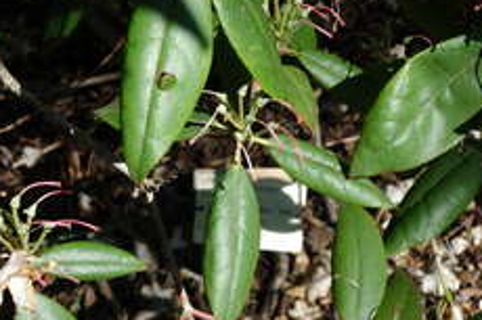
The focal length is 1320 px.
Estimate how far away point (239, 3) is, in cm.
66.7
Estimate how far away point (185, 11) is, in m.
0.665
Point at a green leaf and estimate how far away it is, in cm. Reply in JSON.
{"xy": [164, 57], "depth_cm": 66.3}
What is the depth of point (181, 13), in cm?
66.5
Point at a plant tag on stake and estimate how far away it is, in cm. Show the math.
Position in the image: (271, 208)
Edge pixels: (195, 189), (300, 220)
Apparent size = sqrt((300 - 195)^2 + (220 - 189)^2) = 109 px
Actual size: about 7.8 cm
Distance = focal length * actual size / apparent size = 1320 * 7.8 / 109 = 94.5 cm
